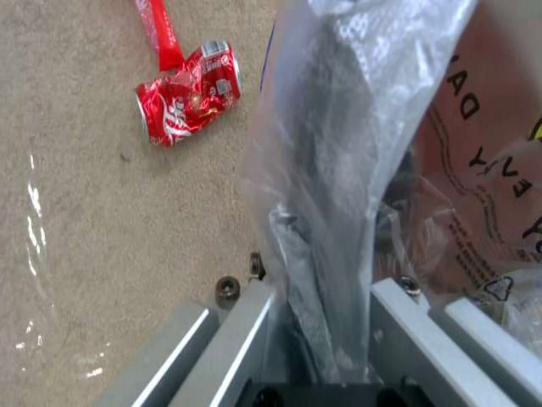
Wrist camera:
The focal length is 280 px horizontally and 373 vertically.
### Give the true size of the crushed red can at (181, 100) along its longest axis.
0.129 meters

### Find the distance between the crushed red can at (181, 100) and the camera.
0.344 meters

